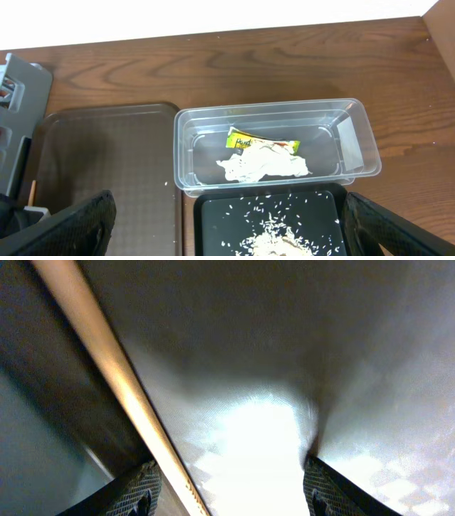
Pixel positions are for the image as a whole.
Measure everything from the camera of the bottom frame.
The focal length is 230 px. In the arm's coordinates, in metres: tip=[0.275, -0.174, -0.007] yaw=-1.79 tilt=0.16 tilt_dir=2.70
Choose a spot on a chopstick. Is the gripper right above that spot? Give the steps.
Chopstick: pixel (116, 376)
Spot straight below the gripper: (226, 462)
Gap right in the picture ≈ -0.035 m
Gap up in the picture ≈ 0.043 m
Picture right, in the arm's axes = (cos(yaw), sin(yaw)) = (cos(-1.79), sin(-1.79)) = (-0.217, -0.976)
Picture up, in the arm's axes = (-sin(yaw), cos(yaw)) = (0.976, -0.217)
Move = gap right · picture right + gap up · picture up = -0.035 · (-0.217, -0.976) + 0.043 · (0.976, -0.217) = (0.050, 0.025) m
Target = tip + move = (0.275, -0.174) + (0.050, 0.025) = (0.325, -0.149) m
Distance to move = √(0.050² + 0.025²) = 0.056 m
Lined up (within 0.02 m)? 0.056 ≥ 0.02, so no
